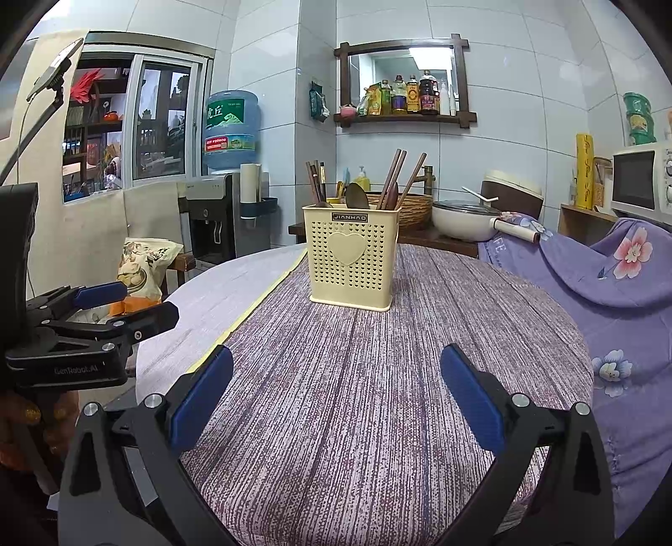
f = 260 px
In the comparison between the cream perforated utensil holder at (352, 258) and the round table at (378, 399), the closer to the camera is the round table.
The distance of the cream perforated utensil holder at (352, 258) from the round table at (378, 399) is about 0.211 meters.
Of the point at (211, 450) and the point at (314, 334), the lower depth value goes to the point at (211, 450).
Relative to the camera, the point at (367, 376) sits at a depth of 0.257 meters.
Looking through the camera, the point at (275, 340) is about 0.321 meters away.
Looking through the camera, the point at (353, 84) is about 1.220 meters away.
The point at (410, 165) is at a depth of 1.242 meters.
A string stretched from the point at (275, 340) to the point at (353, 84) would measure 1.491 meters.
